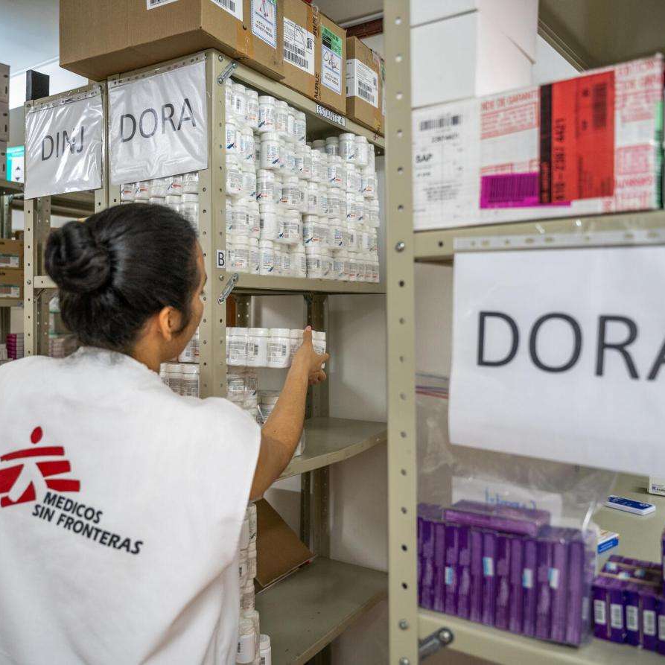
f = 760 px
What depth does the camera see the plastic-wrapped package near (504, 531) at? 85.8 cm
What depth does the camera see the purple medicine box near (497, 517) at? 86.5 cm
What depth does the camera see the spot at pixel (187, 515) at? 104.0 cm
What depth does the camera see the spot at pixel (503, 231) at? 83.5 cm
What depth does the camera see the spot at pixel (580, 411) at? 78.8 cm
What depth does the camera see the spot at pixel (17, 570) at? 111.9 cm
